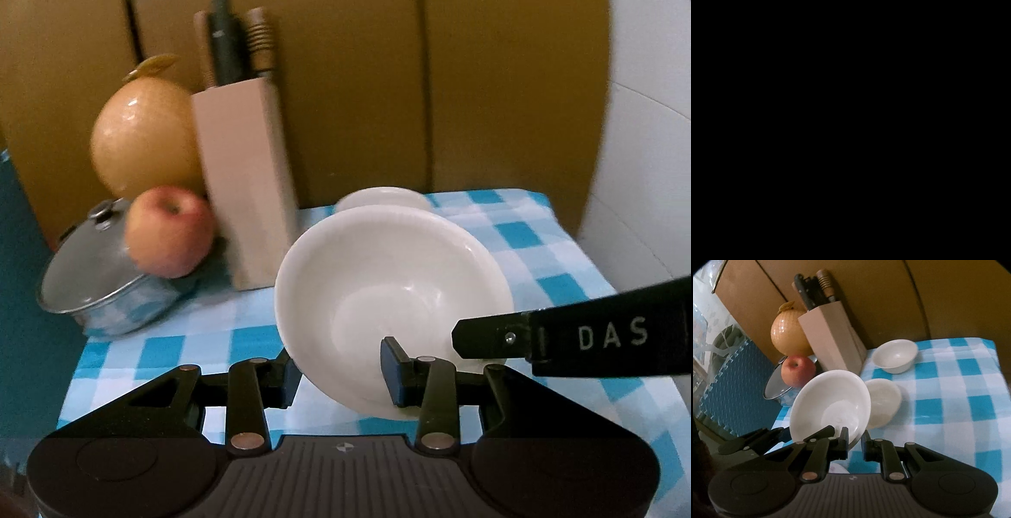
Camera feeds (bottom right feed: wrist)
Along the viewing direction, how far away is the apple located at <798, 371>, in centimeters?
The apple located at <798, 371> appears at a camera distance of 31.3 centimeters.
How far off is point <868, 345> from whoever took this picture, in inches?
In this image, the depth of point <868, 345> is roughly 18.4 inches.
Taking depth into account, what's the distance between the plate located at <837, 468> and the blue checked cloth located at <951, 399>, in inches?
The estimated distance from the blue checked cloth located at <951, 399> to the plate located at <837, 468> is 9.8 inches.
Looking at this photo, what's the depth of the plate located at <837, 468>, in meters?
The z-distance from the camera to the plate located at <837, 468> is 0.243 meters.
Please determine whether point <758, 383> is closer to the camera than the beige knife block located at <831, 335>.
no
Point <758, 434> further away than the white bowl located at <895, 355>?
no
